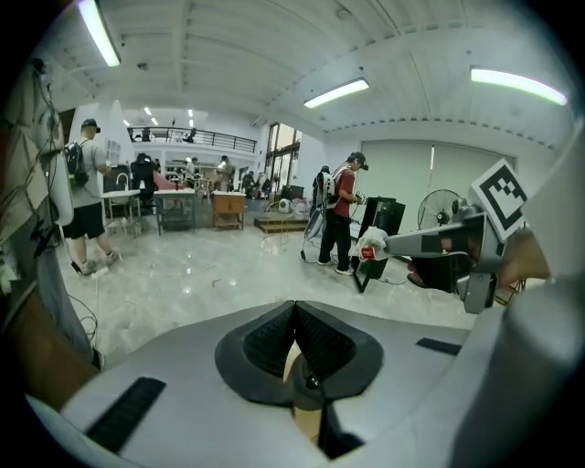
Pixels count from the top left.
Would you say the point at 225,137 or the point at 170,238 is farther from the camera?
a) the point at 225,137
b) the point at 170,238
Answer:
a
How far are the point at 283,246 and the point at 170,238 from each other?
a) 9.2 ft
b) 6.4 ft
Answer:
b
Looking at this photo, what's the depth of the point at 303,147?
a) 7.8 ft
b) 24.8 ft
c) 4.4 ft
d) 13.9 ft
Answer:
d
